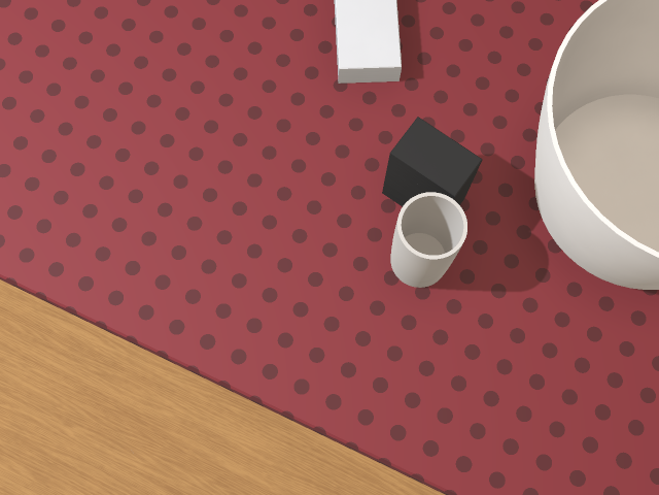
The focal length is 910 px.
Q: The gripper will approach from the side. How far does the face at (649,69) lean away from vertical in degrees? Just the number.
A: 12
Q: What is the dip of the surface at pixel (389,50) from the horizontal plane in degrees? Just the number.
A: 0
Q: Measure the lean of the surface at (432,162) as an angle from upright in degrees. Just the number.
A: 90
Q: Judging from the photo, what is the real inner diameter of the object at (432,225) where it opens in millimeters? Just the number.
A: 48
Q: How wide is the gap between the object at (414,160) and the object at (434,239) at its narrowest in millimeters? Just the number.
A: 4
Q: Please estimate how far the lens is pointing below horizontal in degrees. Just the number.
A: 73
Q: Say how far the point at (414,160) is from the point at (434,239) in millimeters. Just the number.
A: 97
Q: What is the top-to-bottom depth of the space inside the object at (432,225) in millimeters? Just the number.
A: 88
